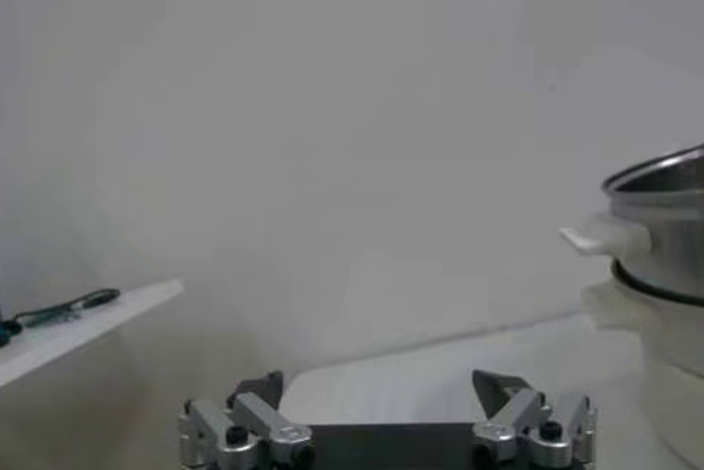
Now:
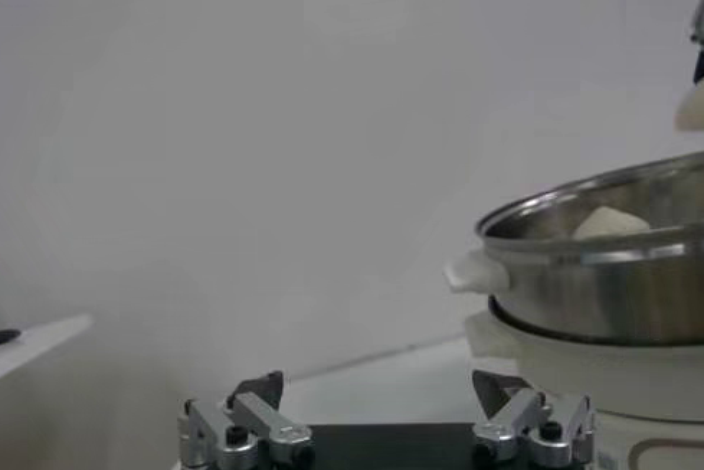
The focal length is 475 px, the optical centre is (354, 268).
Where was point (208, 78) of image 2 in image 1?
[301, 42]
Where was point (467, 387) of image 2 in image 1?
[569, 369]
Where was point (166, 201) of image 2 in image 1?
[256, 168]
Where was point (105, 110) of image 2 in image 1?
[201, 77]
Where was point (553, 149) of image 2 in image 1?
[677, 111]
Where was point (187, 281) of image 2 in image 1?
[274, 249]
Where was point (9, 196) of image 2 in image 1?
[112, 163]
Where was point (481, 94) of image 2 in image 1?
[595, 51]
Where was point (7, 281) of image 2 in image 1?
[109, 245]
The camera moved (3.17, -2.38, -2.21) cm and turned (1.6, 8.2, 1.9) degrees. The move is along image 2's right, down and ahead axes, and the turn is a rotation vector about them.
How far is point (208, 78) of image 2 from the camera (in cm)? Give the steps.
In image 1: (301, 42)
Lens distortion: small
With the camera's turn undone = (301, 42) rotated by (-1.6, -8.2, -1.9) degrees = (224, 55)
Parallax in y = 55 - 78 = -23 px
Pixels from centre = 55 - 268 = -213 px
Depth = (focal length × move down - pixels from centre × move ahead) / parallax = (475 × (-2.38) - (-213) × (-2.21)) / (-23) = (-1130.5 - 470.73) / (-23) = -1601.23 / (-23) = 69.6 cm
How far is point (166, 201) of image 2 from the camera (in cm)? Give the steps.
In image 1: (256, 168)
Lens distortion: small
With the camera's turn undone = (256, 168) rotated by (-1.6, -8.2, -1.9) degrees = (180, 183)
Parallax in y = 183 - 201 = -18 px
Pixels from centre = 183 - 268 = -85 px
Depth = (focal length × move down - pixels from centre × move ahead) / parallax = (475 × (-2.38) - (-85) × (-2.21)) / (-18) = (-1130.5 - 187.85) / (-18) = -1318.35 / (-18) = 73.2 cm
